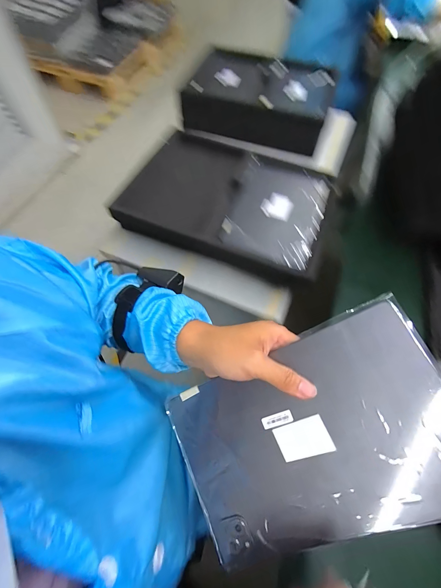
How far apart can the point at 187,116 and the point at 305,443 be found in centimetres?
84.2

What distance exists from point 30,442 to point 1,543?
0.164 ft

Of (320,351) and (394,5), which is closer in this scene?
(320,351)

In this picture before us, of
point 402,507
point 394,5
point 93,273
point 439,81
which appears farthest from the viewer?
point 394,5

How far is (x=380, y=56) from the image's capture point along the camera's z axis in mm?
916

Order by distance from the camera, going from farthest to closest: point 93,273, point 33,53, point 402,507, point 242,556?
1. point 33,53
2. point 93,273
3. point 242,556
4. point 402,507

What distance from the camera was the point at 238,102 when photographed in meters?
0.722

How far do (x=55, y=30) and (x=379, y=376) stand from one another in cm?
247.6

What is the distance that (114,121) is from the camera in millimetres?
1610

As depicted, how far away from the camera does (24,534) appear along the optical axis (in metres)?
0.171

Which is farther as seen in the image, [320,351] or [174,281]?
[174,281]

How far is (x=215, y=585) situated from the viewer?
1.392 feet

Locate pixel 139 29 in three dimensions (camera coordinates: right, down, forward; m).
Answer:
(-0.577, -1.882, 1.881)

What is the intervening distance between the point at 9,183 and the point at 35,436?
1523 millimetres

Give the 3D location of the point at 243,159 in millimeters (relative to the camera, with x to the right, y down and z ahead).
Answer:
(52, -310, 609)

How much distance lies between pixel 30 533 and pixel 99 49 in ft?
8.562

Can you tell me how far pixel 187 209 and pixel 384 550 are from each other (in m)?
0.609

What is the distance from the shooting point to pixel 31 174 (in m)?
1.297

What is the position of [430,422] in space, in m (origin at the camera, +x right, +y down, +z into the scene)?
(0.176, 0.108, 0.222)

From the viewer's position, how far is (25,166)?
127.4cm

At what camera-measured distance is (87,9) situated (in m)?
1.665

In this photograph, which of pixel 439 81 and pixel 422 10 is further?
pixel 422 10

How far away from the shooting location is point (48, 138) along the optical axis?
1.339 metres
